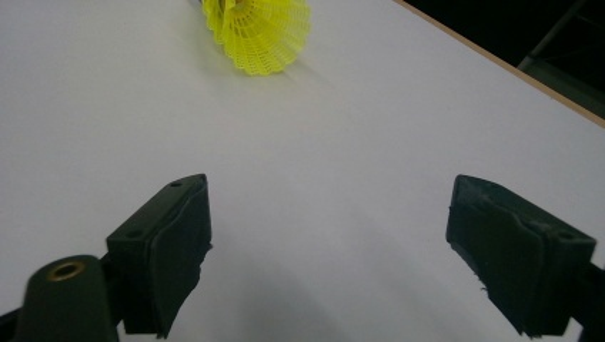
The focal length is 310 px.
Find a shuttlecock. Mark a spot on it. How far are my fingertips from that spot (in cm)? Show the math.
Where the fingertips would meet: pixel (326, 188), depth ≈ 11.2 cm
Shuttlecock: pixel (261, 27), depth ≈ 23.8 cm
Forward = object depth - fingertip depth = 23.8 - 11.2 = 12.6 cm
Right of the fingertips ≈ -4.0 cm
Down from the fingertips ≈ -11.7 cm
Distance = sqrt(forward^2 + right^2 + down^2) = sqrt(12.6^2 + (-4.0)^2 + (-11.7)^2) = 17.7 cm
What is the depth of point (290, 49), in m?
0.231
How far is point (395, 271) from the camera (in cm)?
14.9
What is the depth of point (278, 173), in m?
0.170
